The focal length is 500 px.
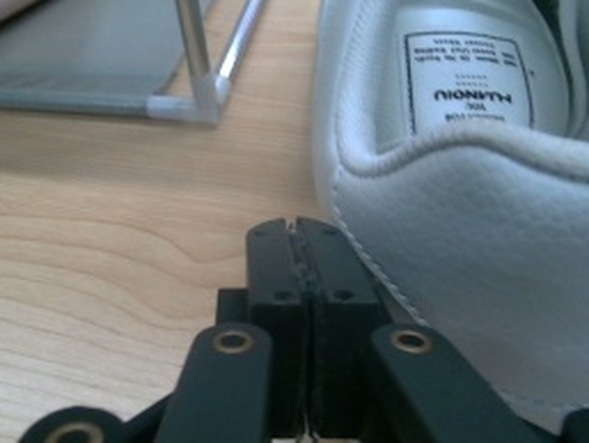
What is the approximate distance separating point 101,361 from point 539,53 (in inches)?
6.73

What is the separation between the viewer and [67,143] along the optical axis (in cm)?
23.3

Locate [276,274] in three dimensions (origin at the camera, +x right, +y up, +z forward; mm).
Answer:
(-3, -9, 89)

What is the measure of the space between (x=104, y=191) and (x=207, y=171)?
0.046m

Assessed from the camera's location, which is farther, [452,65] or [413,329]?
[452,65]

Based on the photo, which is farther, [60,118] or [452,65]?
[60,118]

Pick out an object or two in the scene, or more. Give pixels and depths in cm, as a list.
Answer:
- heel collar [555, 242]: 7.1 cm
- printed label [464, 79]: 15.0 cm

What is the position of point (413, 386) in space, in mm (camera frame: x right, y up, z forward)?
(15, -21, 63)

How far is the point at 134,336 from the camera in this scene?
0.550 ft

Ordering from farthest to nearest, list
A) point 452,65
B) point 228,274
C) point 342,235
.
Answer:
point 228,274 → point 452,65 → point 342,235

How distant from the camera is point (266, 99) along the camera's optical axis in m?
0.251

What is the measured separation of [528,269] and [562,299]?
28mm

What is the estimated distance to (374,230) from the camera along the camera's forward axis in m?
0.092

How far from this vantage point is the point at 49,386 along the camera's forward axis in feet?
0.510

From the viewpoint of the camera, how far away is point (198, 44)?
0.207 metres

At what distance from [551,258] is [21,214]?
0.660 ft

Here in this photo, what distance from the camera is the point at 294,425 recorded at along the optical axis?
8.1cm

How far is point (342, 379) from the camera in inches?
3.16
